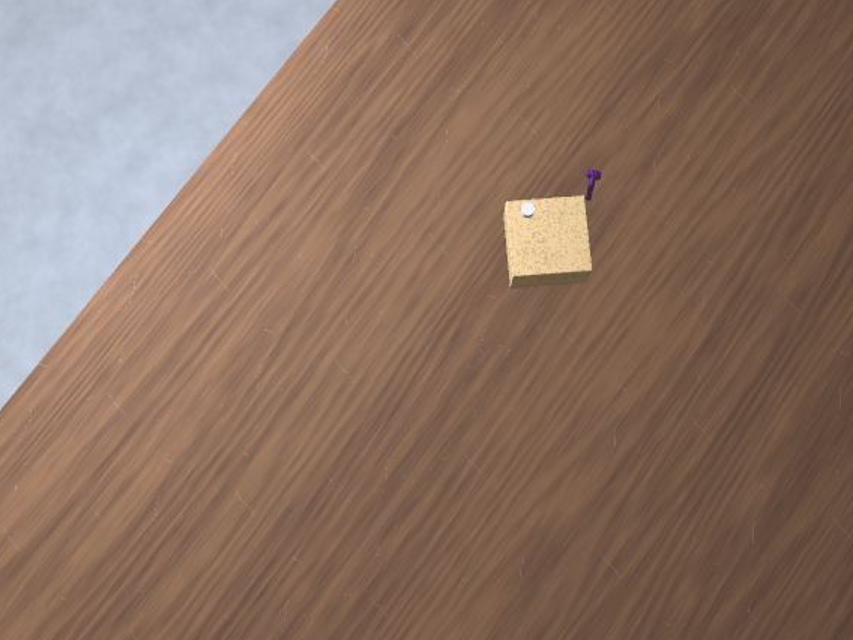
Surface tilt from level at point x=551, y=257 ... 0°
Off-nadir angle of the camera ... 12°
